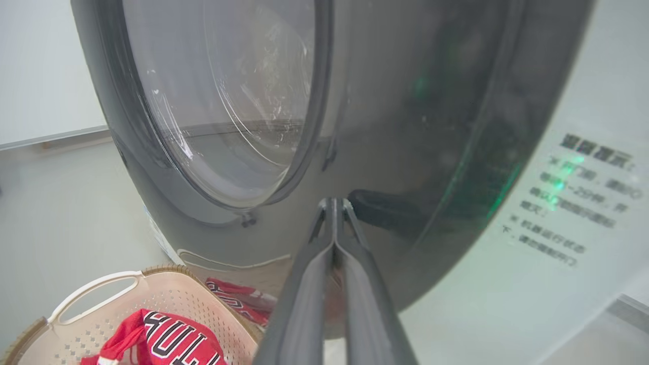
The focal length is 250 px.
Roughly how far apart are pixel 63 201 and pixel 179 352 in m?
0.580

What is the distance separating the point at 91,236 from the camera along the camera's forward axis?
530mm

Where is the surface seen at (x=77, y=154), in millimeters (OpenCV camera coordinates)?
(-783, -79, 777)

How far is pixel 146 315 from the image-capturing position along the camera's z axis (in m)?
0.321

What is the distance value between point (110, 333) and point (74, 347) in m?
0.039

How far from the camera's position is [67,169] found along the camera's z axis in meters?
0.706

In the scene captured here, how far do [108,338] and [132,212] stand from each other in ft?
1.211

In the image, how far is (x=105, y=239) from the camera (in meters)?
0.533

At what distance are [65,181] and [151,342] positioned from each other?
645 millimetres

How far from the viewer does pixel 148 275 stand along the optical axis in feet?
1.108

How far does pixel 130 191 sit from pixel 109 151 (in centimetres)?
27.2

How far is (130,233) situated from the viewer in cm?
56.1

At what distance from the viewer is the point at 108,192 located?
2.156 feet

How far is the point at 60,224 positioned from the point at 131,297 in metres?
0.389

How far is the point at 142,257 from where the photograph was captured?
0.519 metres

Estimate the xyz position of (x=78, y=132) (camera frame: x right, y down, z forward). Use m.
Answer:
(-0.905, -0.175, 0.898)

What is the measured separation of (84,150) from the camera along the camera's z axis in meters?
0.804

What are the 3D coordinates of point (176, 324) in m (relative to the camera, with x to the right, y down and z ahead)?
(-0.192, 0.191, 0.322)
